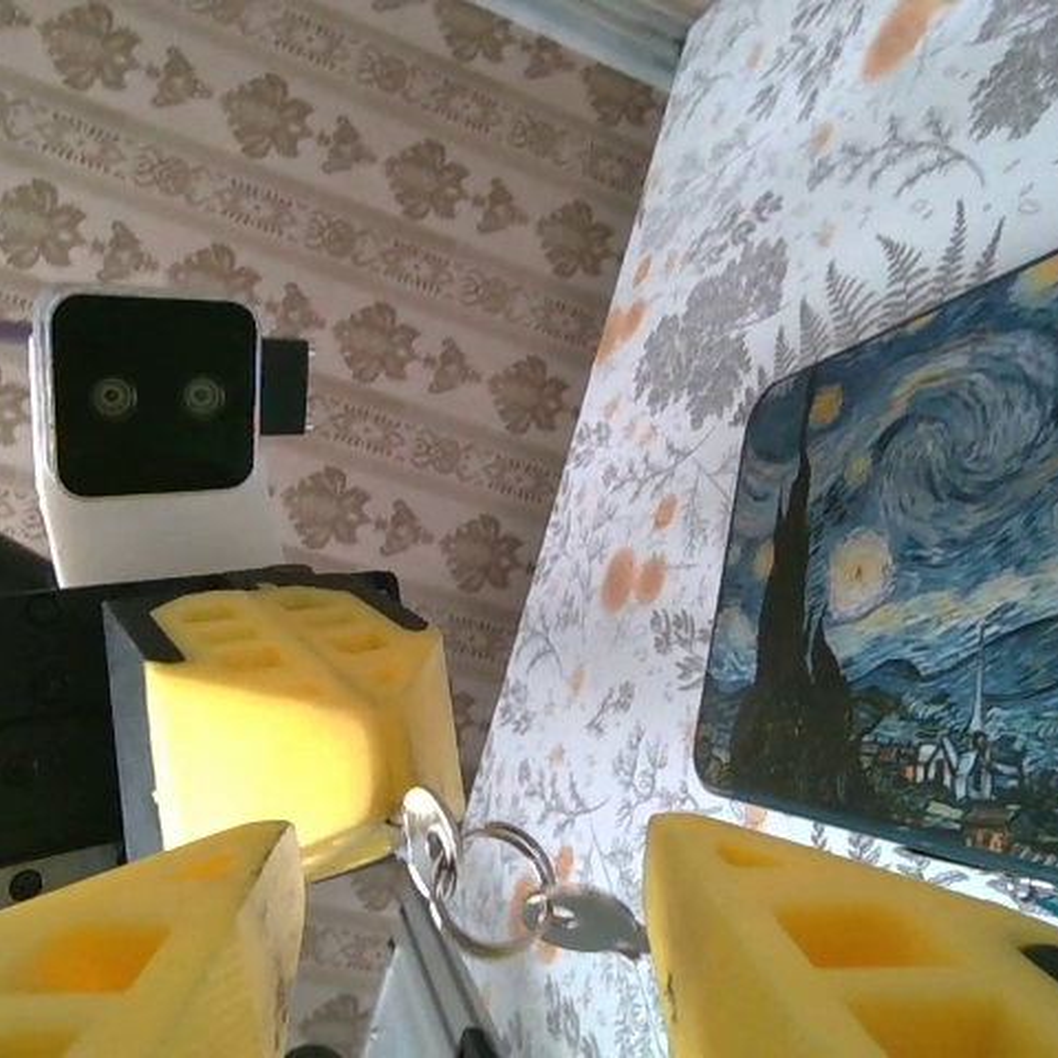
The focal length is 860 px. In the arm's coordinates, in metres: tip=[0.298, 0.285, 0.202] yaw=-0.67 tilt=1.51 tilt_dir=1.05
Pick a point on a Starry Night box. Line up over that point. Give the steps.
Starry Night box: pixel (933, 671)
Spot straight below the gripper: right of the image
Error right in the image ≈ -0.005 m
Error up in the image ≈ 0.075 m
Image right, in the arm's axes = (cos(yaw), sin(yaw)) = (cos(-0.67), sin(-0.67)) = (0.784, -0.621)
Image up, in the arm's axes = (-sin(yaw), cos(yaw)) = (0.621, 0.784)
Move = error right × image right + error up × image up = -0.005 × (0.784, -0.621) + 0.075 × (0.621, 0.784) = (0.043, 0.062) m
New position = tip + move = (0.298, 0.285) + (0.043, 0.062) = (0.341, 0.347) m
Distance to move = √(0.043² + 0.062²) = 0.075 m
Lined up to begin with (within 0.02 m)? 0.075 ≥ 0.02, so no
